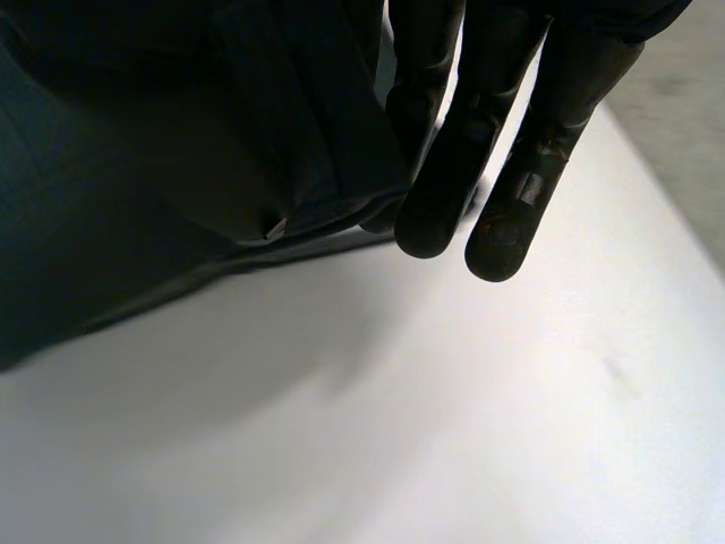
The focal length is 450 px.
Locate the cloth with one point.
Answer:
(171, 149)

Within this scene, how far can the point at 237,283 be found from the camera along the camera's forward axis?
0.187 meters

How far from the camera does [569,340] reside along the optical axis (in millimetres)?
307

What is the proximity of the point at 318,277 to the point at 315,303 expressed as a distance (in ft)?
0.046

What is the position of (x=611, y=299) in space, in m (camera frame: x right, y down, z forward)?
(0.209, 0.026, 0.367)

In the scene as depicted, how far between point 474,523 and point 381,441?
0.060 m

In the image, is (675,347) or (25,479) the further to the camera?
(675,347)

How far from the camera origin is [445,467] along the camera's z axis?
0.207 m

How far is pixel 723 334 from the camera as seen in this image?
0.486 meters

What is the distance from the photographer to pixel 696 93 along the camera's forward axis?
0.547m

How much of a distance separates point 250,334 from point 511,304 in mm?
177

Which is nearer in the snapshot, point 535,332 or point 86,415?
point 86,415

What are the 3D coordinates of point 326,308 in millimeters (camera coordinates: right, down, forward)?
(-15, 19, 207)

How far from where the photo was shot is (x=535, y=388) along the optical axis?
26.6 cm

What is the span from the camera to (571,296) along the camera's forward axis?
33.2cm

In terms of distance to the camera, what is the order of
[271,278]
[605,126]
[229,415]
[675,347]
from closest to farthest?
1. [229,415]
2. [271,278]
3. [675,347]
4. [605,126]

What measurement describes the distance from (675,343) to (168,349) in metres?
0.435

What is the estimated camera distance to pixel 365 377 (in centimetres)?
20.4
